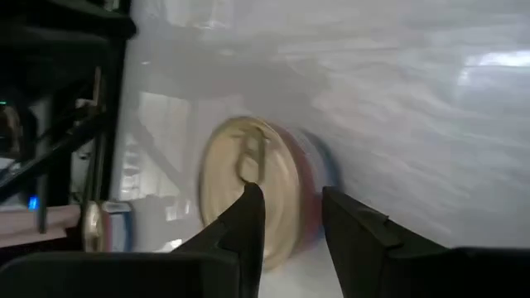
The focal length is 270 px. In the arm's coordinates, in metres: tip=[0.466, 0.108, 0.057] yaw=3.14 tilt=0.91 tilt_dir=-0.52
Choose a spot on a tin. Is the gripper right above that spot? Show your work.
Tin: at (279, 198)
Where the gripper would land: (362, 186)
Offset right in the image: about -0.020 m
Offset up in the image: about -0.004 m
Image right, in the arm's axes = (cos(yaw), sin(yaw)) = (cos(3.14), sin(3.14)) = (-1.000, 0.002)
Image up, in the arm's axes = (-sin(yaw), cos(yaw)) = (-0.002, -1.000)
Move = offset right * image right + offset up * image up = -0.020 * (-1.000, 0.002) + (-0.004) * (-0.002, -1.000) = (0.020, 0.004) m
Goal = tip + move = (0.466, 0.108) + (0.020, 0.004) = (0.486, 0.112) m
Length of the move = sqrt(0.020^2 + 0.004^2) = 0.02040 m
Lined up (within 0.02 m)? 0.02040 >= 0.02, so no
